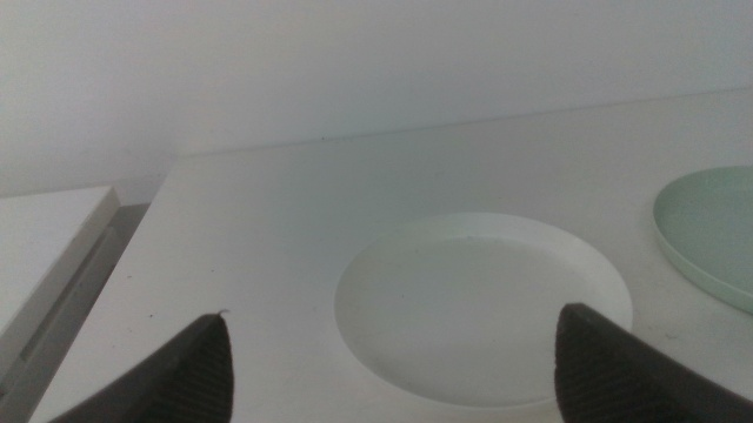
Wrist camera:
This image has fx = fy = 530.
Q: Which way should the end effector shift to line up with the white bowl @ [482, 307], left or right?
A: right
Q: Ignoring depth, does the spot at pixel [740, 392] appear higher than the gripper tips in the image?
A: no
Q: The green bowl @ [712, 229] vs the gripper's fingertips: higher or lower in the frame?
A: higher
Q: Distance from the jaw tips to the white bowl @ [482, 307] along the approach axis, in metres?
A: 0.199
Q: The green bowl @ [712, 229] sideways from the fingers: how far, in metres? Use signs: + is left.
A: -0.243
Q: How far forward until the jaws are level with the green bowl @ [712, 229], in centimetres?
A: 25.7
